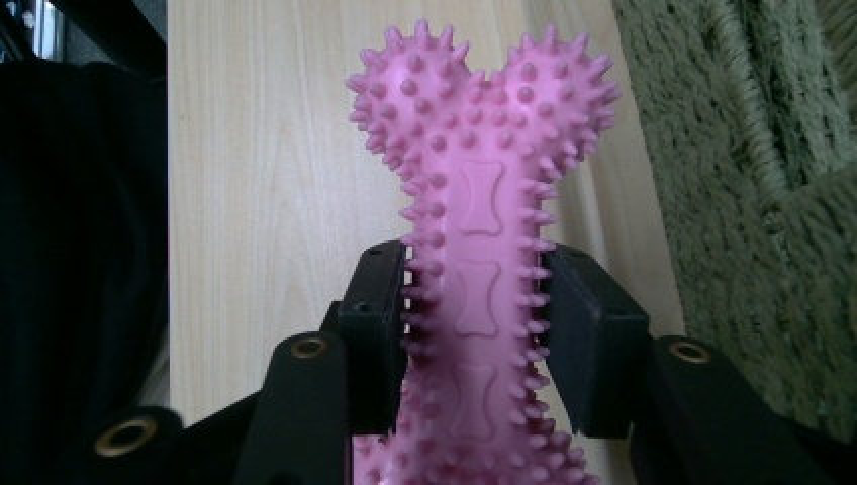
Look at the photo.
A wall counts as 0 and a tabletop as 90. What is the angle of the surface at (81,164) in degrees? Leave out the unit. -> 65
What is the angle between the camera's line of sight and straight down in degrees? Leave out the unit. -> 14
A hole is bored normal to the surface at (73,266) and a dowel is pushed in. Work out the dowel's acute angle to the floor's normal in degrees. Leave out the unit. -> 59
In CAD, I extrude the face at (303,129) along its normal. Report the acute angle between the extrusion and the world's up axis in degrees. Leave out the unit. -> 0
